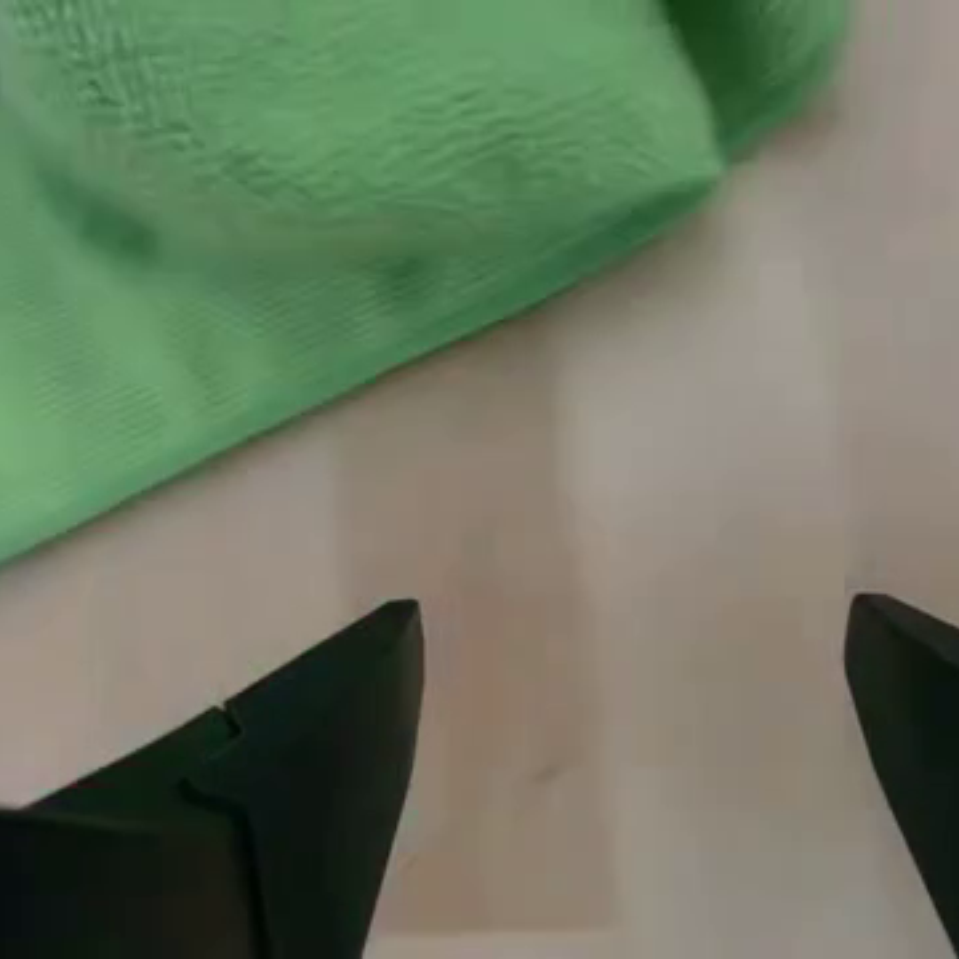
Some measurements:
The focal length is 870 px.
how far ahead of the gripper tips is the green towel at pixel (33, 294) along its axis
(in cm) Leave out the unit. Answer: 9.3
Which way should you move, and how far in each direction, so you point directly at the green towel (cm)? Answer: left: 12.4, up: 2.9
